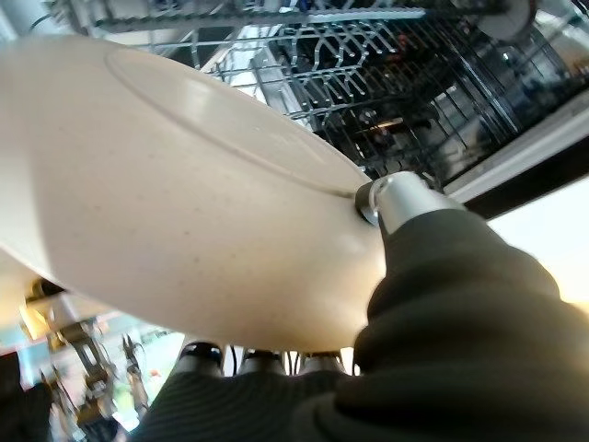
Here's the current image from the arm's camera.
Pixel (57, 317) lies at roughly 7.0 ft from the camera.
